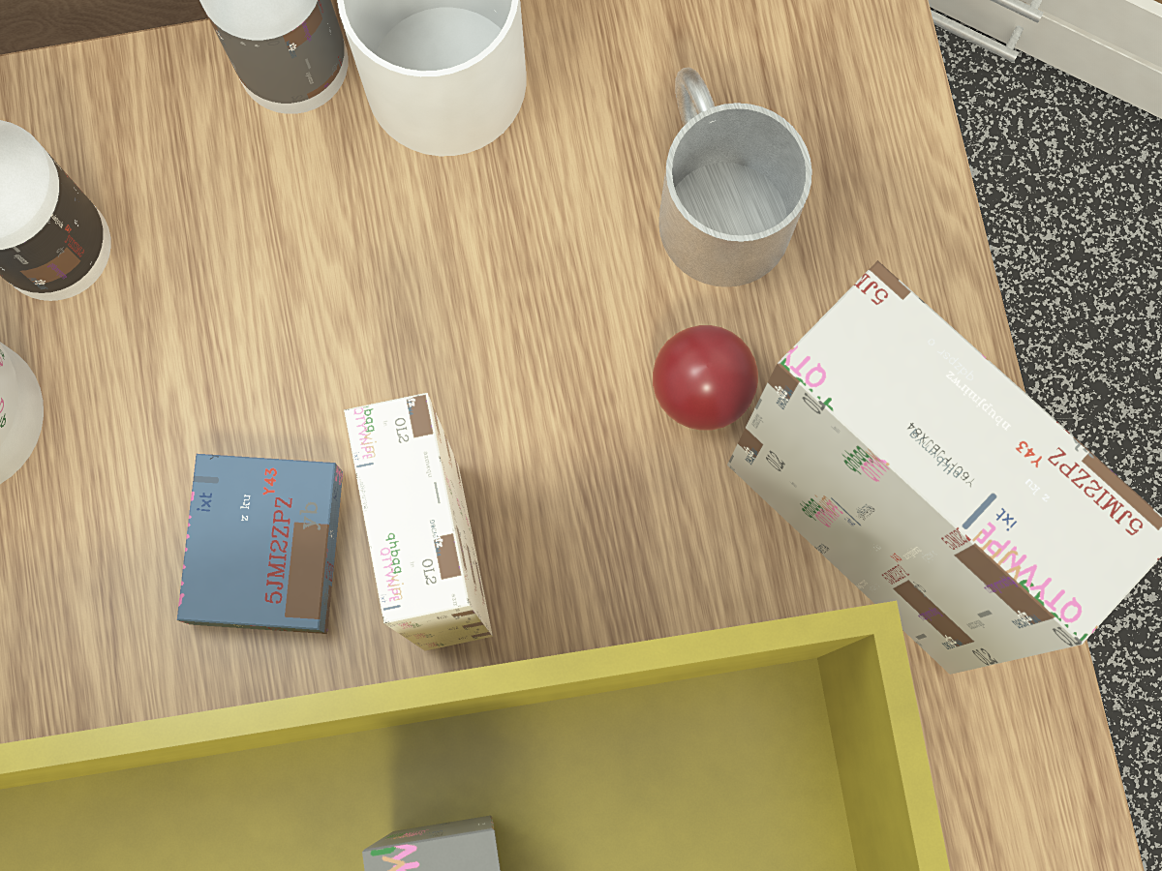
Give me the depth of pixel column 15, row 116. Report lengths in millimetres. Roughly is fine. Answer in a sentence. The picture puts pixel column 15, row 116 at a depth of 901 mm.
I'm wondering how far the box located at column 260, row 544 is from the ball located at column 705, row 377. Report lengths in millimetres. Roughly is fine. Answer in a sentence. The 3D distance between the ball located at column 705, row 377 and the box located at column 260, row 544 comes to 242 mm.
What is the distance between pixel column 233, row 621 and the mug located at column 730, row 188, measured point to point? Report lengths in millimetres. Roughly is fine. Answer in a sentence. Pixel column 233, row 621 and the mug located at column 730, row 188 sit about 353 mm from each other.
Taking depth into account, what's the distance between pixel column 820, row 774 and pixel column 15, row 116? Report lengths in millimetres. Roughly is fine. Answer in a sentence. From pixel column 820, row 774 to pixel column 15, row 116 it is 567 mm.
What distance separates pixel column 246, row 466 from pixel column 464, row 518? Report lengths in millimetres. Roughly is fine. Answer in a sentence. The Euclidean distance from pixel column 246, row 466 to pixel column 464, row 518 measures 123 mm.
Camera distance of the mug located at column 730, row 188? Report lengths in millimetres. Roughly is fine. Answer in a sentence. Looking through the camera, the mug located at column 730, row 188 is about 888 mm away.
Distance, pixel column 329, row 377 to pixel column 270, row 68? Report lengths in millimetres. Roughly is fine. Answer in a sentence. The 3D distance between pixel column 329, row 377 and pixel column 270, row 68 comes to 165 mm.
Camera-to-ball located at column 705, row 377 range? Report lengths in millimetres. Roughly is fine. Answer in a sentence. The depth of the ball located at column 705, row 377 is 816 mm.
